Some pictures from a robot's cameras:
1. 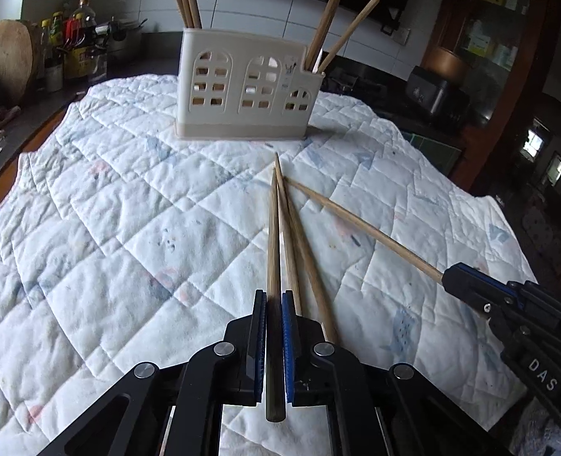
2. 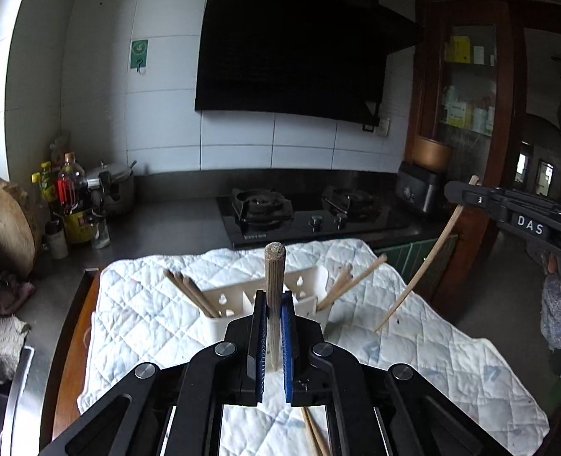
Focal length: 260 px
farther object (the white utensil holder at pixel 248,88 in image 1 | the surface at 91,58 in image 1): surface at 91,58 in image 1
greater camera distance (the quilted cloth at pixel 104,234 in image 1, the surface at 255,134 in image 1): surface at 255,134 in image 1
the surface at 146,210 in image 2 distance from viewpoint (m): 0.92
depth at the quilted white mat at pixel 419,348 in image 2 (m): 0.41
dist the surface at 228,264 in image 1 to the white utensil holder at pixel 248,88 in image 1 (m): 0.22
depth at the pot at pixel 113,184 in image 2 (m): 0.74
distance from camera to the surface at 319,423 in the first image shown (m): 0.12
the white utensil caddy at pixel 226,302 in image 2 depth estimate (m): 0.34
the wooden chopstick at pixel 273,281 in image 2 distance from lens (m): 0.11
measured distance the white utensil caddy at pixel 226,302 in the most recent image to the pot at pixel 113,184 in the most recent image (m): 0.69
